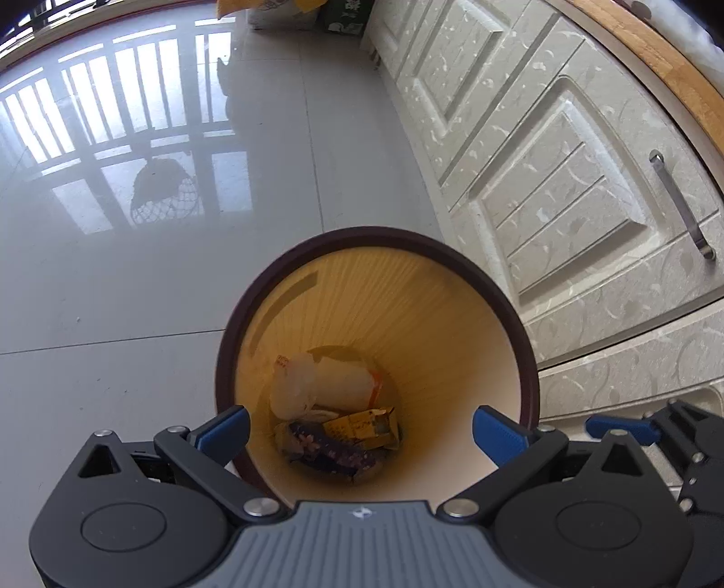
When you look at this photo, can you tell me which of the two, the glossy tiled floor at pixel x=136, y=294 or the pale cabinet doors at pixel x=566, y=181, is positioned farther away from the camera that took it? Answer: The glossy tiled floor sits farther back.
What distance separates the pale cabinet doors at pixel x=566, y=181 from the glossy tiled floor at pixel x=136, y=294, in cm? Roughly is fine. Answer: About 60 centimetres.
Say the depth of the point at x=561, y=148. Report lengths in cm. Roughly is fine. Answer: Looks like 28 centimetres.
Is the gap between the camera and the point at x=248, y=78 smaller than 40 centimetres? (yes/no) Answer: No.
